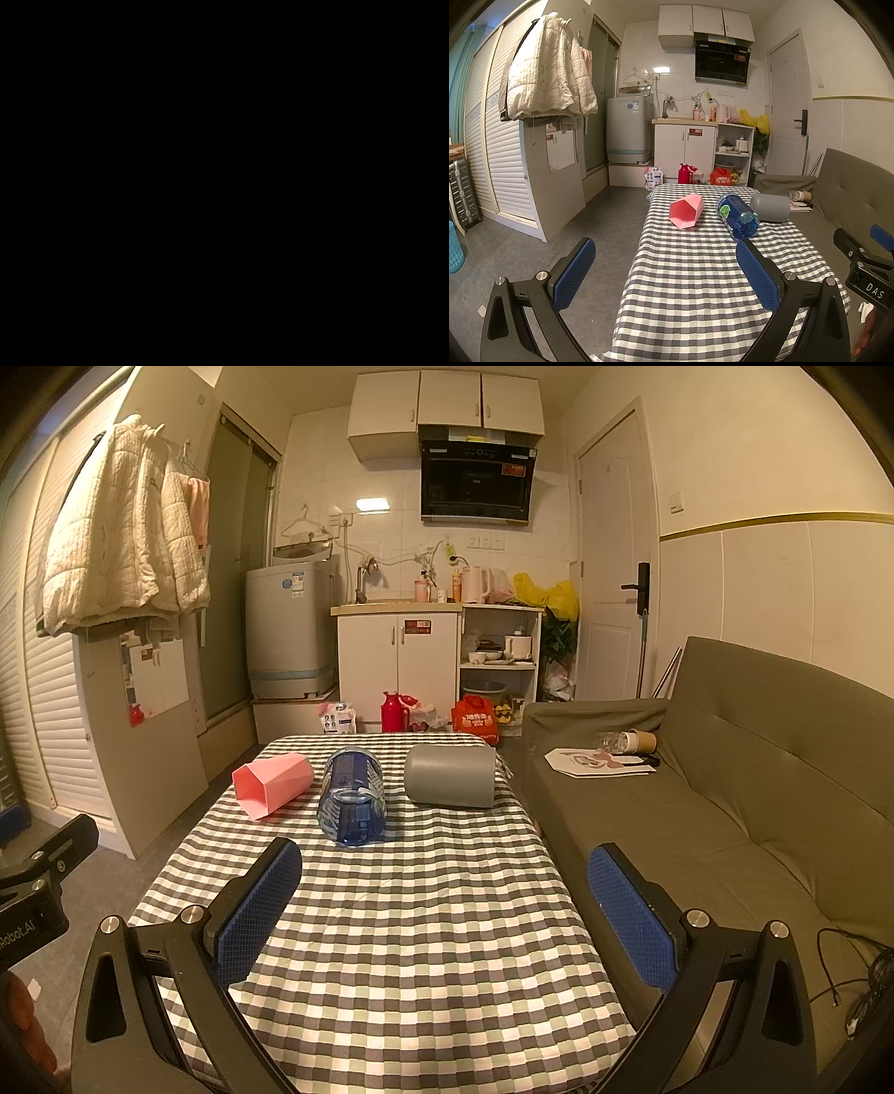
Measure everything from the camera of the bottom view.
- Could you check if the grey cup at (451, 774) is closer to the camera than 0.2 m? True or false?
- false
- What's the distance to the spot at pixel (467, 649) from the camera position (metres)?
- roughly 2.090 m
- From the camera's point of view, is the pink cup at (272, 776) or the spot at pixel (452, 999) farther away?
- the pink cup at (272, 776)
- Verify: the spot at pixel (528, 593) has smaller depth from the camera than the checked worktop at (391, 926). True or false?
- false
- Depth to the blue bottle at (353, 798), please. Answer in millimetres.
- roughly 315 mm
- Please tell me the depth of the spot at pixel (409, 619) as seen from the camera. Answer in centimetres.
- roughly 184.7 cm
